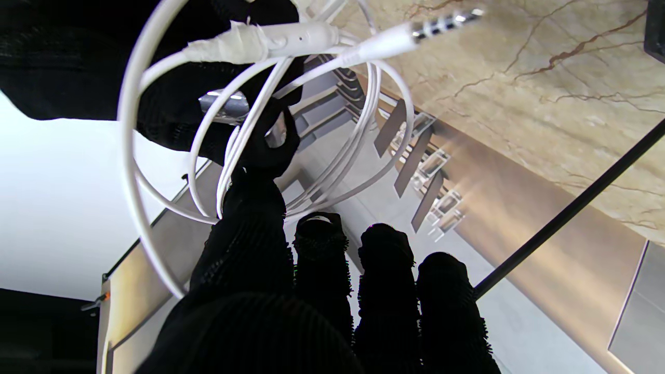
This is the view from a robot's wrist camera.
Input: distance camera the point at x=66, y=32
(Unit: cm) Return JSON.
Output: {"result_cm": 8.3}
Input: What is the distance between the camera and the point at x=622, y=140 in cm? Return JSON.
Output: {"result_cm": 22.6}
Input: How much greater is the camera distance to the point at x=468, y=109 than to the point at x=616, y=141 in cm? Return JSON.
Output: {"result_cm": 16.9}
